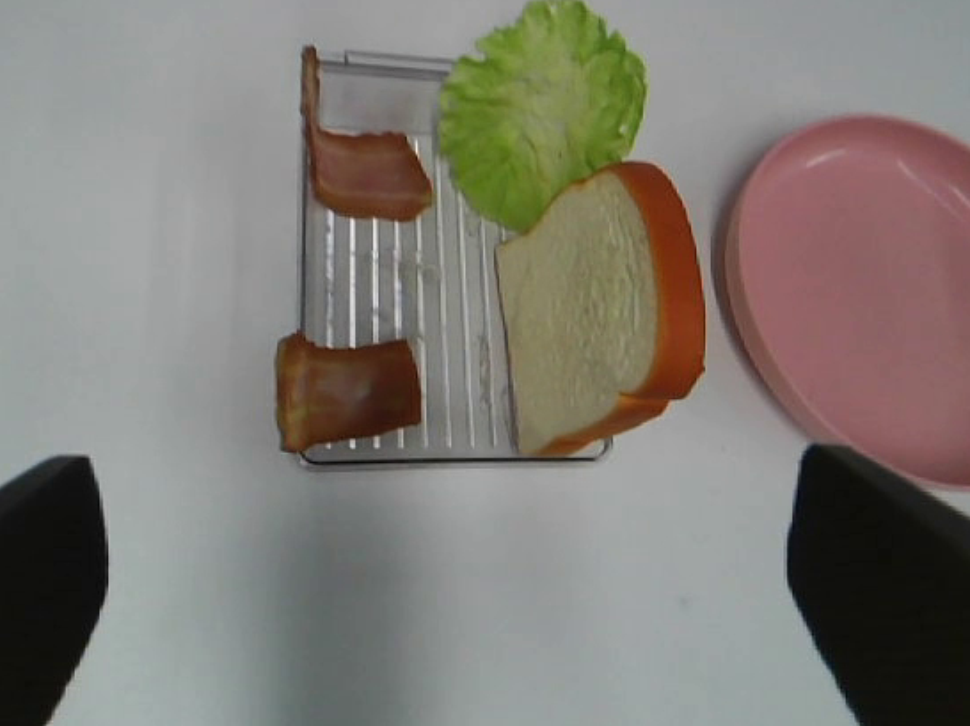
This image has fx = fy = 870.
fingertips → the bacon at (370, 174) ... 33.3 cm.
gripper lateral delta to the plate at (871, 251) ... Right: 23.9 cm.
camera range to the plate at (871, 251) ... 48.9 cm.
